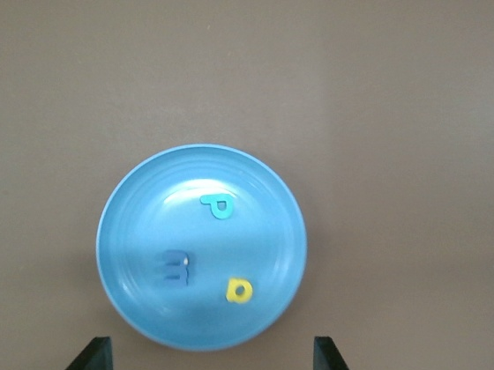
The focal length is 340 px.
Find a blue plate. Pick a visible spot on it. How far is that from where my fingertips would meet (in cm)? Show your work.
Where the fingertips would meet: at (214, 344), depth ≈ 16.4 cm
Blue plate: at (202, 244), depth ≈ 34.1 cm
Forward = object depth - fingertip depth = 34.1 - 16.4 = 17.7 cm
Right of the fingertips ≈ -2.3 cm
Down from the fingertips ≈ -3.3 cm
Straight-line distance = √(forward² + right² + down²) = √(17.7² + (-2.3)² + (-3.3)²) = 18.2 cm
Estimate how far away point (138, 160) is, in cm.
33.5
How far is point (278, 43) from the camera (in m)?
0.34
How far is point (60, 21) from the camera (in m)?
0.32
